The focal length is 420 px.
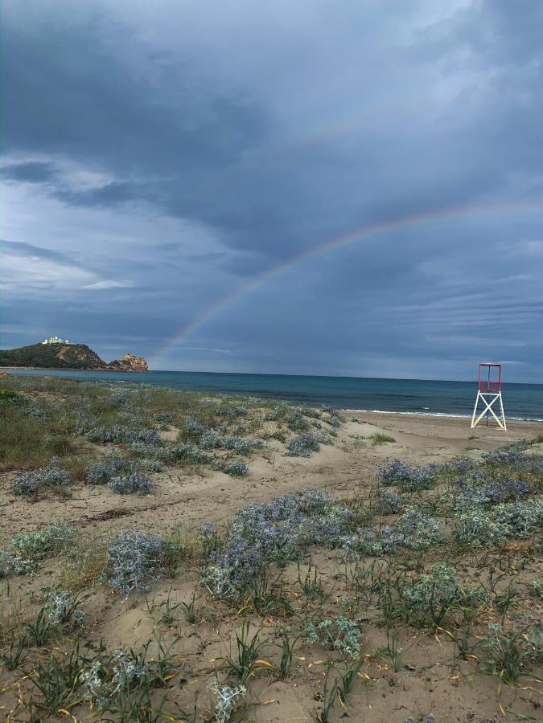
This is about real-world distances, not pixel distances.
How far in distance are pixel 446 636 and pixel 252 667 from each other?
182cm

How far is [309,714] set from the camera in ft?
10.2

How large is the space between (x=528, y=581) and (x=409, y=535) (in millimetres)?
1712

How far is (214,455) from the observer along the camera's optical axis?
42.7 feet

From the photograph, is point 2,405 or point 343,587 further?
point 2,405

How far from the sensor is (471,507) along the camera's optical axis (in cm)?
712

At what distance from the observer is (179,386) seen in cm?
6769

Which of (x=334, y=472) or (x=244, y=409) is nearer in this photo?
(x=334, y=472)

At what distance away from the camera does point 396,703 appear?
10.4 ft

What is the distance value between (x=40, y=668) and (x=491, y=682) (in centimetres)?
365

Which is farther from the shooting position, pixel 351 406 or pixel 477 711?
pixel 351 406

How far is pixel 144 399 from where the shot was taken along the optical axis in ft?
62.0

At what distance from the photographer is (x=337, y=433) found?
1953 centimetres

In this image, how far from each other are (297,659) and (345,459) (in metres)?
12.3

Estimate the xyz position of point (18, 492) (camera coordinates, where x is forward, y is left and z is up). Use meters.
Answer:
(8.70, 5.30, -2.75)

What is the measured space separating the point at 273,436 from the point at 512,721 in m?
13.1

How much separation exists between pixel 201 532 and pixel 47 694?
366 centimetres

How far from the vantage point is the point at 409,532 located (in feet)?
21.0

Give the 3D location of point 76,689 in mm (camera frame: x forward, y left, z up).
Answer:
(3371, 1577, -2661)

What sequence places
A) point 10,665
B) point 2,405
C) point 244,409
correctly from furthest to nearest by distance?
point 244,409 → point 2,405 → point 10,665

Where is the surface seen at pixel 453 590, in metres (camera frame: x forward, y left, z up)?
(4.36, -1.90, -2.40)

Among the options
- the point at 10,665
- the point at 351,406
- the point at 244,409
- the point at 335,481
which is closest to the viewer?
the point at 10,665

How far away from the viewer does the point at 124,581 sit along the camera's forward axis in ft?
15.9
